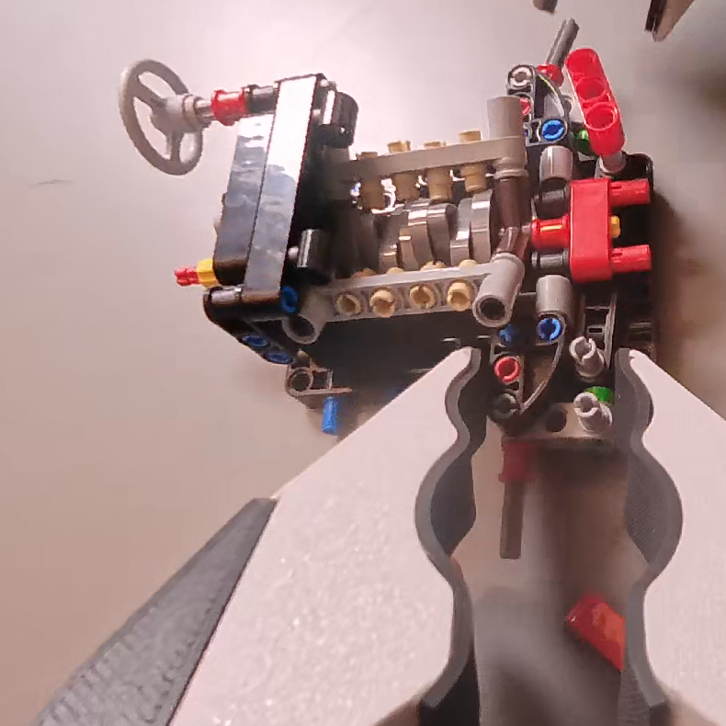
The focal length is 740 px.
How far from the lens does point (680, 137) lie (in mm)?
178

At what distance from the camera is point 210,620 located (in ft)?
0.270

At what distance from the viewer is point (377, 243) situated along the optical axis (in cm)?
16.9

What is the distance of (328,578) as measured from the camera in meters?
0.085

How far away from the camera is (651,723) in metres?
0.064

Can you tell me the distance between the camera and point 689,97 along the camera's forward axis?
181 mm
